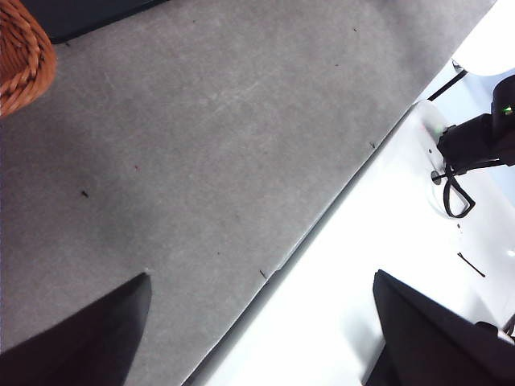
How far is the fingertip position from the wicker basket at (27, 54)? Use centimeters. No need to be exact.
20 centimetres.

